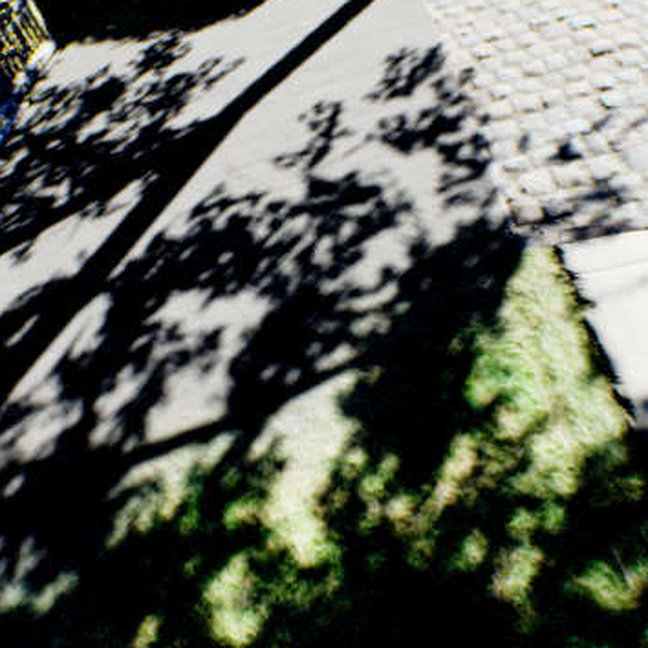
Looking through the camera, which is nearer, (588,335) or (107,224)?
(588,335)

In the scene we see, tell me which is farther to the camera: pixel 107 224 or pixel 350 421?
pixel 107 224

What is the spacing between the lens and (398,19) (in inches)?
346

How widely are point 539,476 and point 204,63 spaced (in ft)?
27.8

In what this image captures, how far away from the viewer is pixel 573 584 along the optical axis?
146 inches

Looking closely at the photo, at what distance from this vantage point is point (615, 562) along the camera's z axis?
373 cm

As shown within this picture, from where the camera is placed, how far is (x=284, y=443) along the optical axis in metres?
4.73

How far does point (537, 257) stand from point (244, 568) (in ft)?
11.2

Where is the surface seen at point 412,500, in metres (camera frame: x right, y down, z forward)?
(0.60, 1.18, 4.23)

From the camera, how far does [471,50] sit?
764 centimetres

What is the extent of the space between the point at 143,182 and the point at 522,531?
6.12 metres

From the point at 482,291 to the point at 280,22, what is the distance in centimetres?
721

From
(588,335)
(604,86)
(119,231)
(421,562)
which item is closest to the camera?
(421,562)

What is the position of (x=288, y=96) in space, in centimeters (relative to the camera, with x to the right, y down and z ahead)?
(-52, -332, 812)

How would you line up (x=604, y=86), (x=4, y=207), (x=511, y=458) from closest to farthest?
(x=511, y=458)
(x=604, y=86)
(x=4, y=207)

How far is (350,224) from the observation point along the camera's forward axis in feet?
20.0

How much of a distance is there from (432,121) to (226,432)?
173 inches

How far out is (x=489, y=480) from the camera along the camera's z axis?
419 cm

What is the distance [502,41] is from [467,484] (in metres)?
6.09

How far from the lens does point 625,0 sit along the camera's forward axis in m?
7.36

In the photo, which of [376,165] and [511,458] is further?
[376,165]

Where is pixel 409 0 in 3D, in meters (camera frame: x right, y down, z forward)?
(1.40, -5.32, 9.10)

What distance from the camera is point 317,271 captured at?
5796 mm
